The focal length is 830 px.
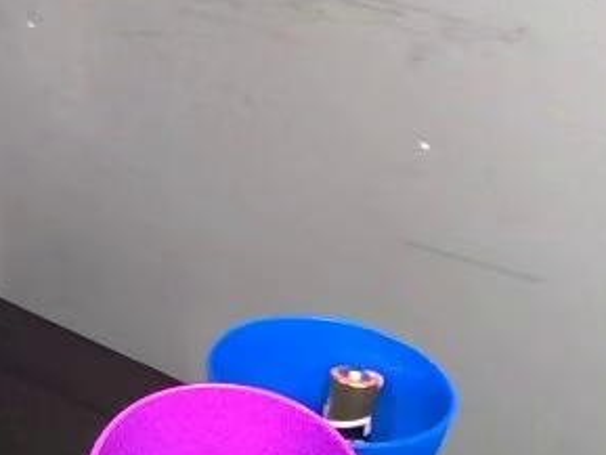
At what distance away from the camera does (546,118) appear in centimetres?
61.8

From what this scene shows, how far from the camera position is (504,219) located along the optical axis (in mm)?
666

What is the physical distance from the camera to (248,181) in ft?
2.489

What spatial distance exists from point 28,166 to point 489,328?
19.90 inches

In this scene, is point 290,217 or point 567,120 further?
point 290,217

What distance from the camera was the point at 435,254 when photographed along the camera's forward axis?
708mm

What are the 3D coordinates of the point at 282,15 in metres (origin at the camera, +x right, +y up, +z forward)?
(-0.018, 0.170, 0.669)

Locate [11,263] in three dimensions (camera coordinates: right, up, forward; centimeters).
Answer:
(-35.6, -4.4, 97.1)

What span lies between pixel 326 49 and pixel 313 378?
1.522 ft

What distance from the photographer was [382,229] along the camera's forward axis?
28.29 inches

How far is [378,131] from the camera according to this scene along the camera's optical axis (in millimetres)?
680

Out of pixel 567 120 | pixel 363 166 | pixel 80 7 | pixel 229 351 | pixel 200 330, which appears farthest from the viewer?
pixel 200 330

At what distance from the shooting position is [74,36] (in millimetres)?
773

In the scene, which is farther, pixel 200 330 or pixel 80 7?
pixel 200 330

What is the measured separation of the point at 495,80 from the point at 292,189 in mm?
202

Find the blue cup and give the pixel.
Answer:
[414,420]

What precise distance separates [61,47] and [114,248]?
0.223 meters

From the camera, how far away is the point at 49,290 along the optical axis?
37.87 inches
